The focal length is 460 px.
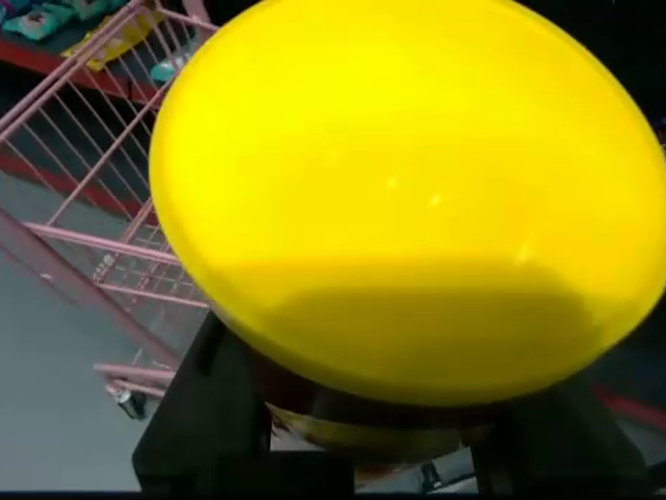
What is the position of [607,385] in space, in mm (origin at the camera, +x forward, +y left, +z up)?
(1000, -608, -300)

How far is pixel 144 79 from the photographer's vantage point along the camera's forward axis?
0.907 meters

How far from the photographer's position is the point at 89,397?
103.5 centimetres

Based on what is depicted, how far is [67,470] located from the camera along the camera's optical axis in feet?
3.140

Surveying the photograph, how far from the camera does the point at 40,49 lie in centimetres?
95.7

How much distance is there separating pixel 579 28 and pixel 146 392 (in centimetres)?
106.2

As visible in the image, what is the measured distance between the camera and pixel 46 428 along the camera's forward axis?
39.31 inches

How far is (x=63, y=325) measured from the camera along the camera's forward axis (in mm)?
1118

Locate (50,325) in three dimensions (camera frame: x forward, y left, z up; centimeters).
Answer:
(111.7, 71.2, -19.1)

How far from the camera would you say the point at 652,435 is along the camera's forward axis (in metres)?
0.961

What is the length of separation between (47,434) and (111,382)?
0.237 meters

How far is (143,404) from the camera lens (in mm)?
994

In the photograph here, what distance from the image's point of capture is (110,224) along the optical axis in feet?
4.089

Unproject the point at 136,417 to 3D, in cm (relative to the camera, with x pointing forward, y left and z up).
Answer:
(100.4, 44.4, -37.9)
